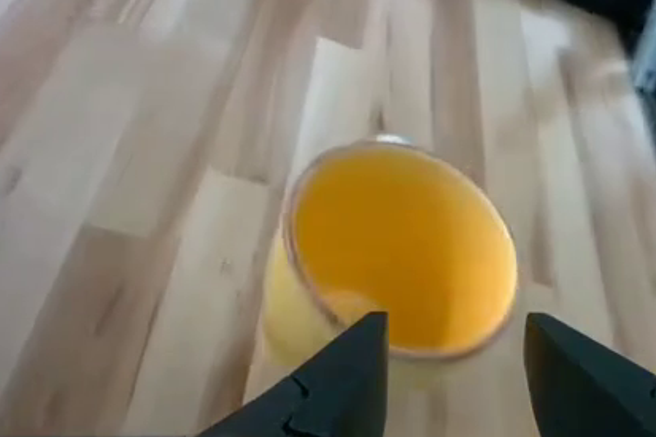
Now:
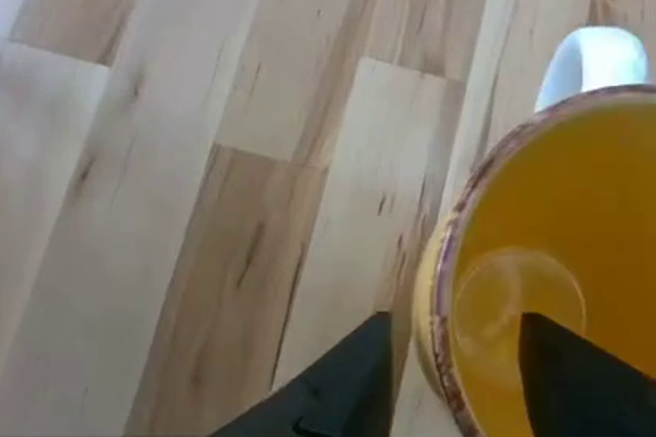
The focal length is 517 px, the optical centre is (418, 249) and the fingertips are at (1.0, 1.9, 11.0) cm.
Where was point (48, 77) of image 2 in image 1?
out of view
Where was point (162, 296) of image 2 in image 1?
[24, 338]
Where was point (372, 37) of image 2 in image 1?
[215, 154]
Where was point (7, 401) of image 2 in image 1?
out of view
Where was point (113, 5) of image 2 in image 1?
out of view
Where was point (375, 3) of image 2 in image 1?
[218, 132]
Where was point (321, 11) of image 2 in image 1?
[176, 136]
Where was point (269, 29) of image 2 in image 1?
[134, 145]
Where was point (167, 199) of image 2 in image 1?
[34, 265]
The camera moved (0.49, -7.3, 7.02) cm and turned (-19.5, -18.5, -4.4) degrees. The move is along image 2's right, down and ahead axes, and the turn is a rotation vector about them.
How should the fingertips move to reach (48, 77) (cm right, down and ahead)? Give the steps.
Match in image 1: out of view, so can't triangulate
Estimated depth ≈ 20.4 cm
Right of the camera ≈ -14.8 cm
Down from the camera ≈ -6.9 cm
Offset = (right, down, depth) - fingertips = (-14.8, -6.9, 20.4) - (1.0, 1.9, 11.0) = (-15.8, -8.8, 9.4) cm
Between the fingers? no
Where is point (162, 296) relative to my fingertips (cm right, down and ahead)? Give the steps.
Match in image 1: (24, 338)
Lens distortion: small
With the camera's turn undone = (24, 338) rotated by (19.5, 18.5, 4.4) degrees = (242, 139)
Disparity in y = 139 - 296 = -157 px
Pixels from centre = 139 - 249 = -110 px
Depth = (focal length · move down - pixels from centre · move ahead) / disparity = (517 · (-7.3) - (-110) · 7.02) / (-157) = (-3774.1 - (-772.2)) / (-157) = -3001.9 / (-157) = 19.1 cm
Right of the camera = (x - centre x) · depth / focal length = (162 - 418) · 19.1 / 517 = -9.5 cm
Down from the camera = (y - centre y) · depth / focal length = (296 - 249) · 19.1 / 517 = 1.7 cm
Offset = (right, down, depth) - fingertips = (-9.5, 1.7, 19.1) - (1.0, 1.9, 11.0) = (-10.5, -0.2, 8.1) cm
Between the fingers? no
